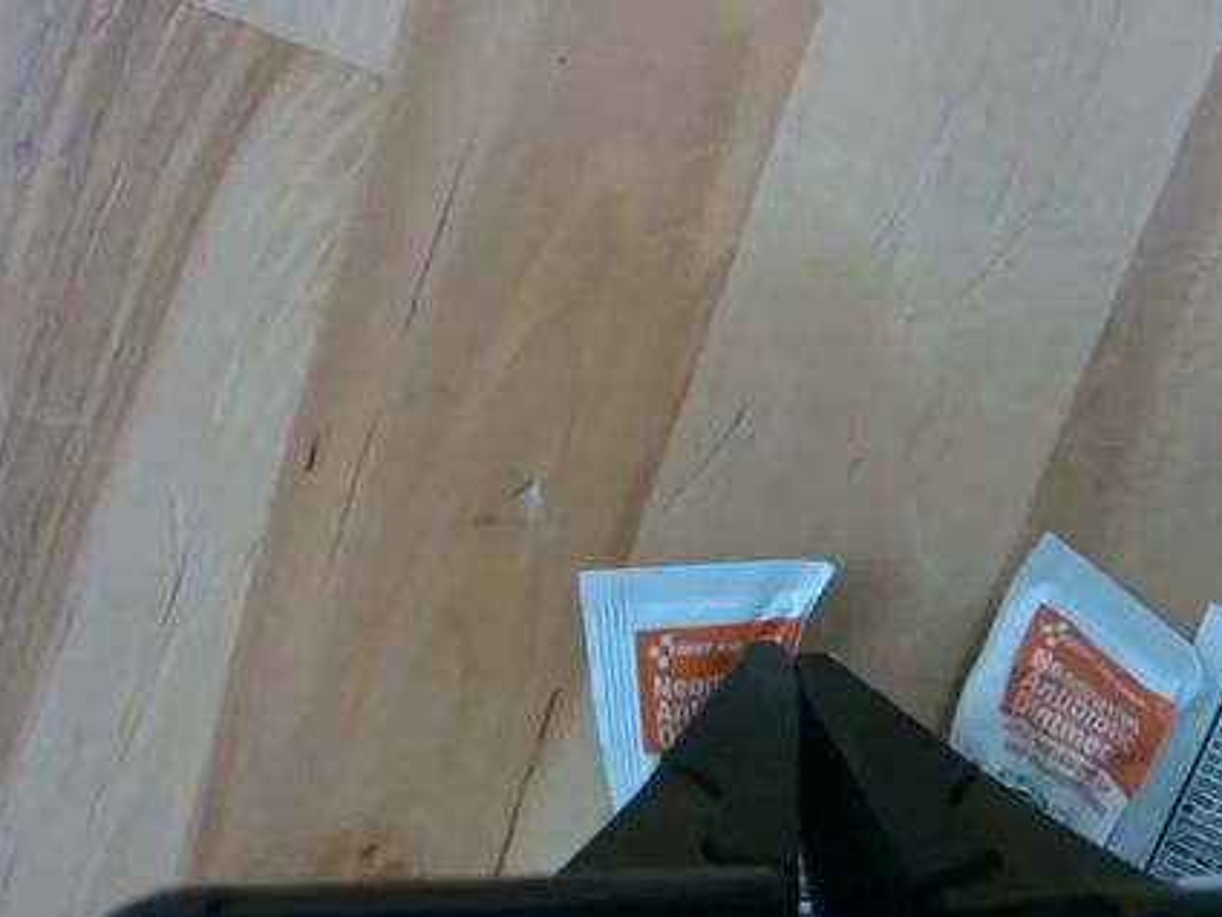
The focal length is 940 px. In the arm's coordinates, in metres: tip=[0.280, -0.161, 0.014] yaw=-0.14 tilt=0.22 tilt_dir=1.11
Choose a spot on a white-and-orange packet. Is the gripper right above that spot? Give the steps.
White-and-orange packet: pixel (667, 635)
Where the gripper would land: (792, 671)
Error right in the image ~ -0.016 m
Error up in the image ~ 0.005 m
Image right, in the arm's axes = (cos(yaw), sin(yaw)) = (cos(-0.14), sin(-0.14)) = (0.990, -0.140)
Image up, in the arm's axes = (-sin(yaw), cos(yaw)) = (0.140, 0.990)
Move = error right * image right + error up * image up = -0.016 * (0.990, -0.140) + 0.005 * (0.140, 0.990) = (-0.015, 0.007) m
Goal = tip + move = (0.280, -0.161) + (-0.015, 0.007) = (0.265, -0.154) m
Length of the move = sqrt((-0.015)**2 + 0.007**2) = 0.017 m
Lined up (within 0.02 m)? 0.017 < 0.02, so yes
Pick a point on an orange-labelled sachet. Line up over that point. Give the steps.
Orange-labelled sachet: pixel (1073, 693)
Where the gripper would land: (792, 671)
Error right in the image ~ 0.034 m
Error up in the image ~ -0.002 m
Image right, in the arm's axes = (cos(yaw), sin(yaw)) = (cos(-0.14), sin(-0.14)) = (0.990, -0.140)
Image up, in the arm's axes = (-sin(yaw), cos(yaw)) = (0.140, 0.990)
Move = error right * image right + error up * image up = 0.034 * (0.990, -0.140) + (-0.002) * (0.140, 0.990) = (0.033, -0.007) m
Goal = tip + move = (0.280, -0.161) + (0.033, -0.007) = (0.313, -0.168) m
Length of the move = sqrt(0.033**2 + (-0.007)**2) = 0.034 m
Lined up before the move (within 0.02 m)? 0.034 >= 0.02, so no
